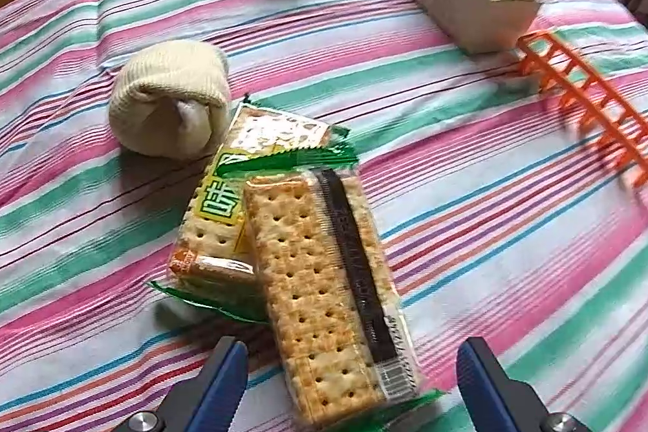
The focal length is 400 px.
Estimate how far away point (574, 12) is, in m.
0.31
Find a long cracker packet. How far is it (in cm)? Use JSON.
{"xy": [354, 376], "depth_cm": 12.0}
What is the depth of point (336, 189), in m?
0.15
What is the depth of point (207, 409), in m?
0.08
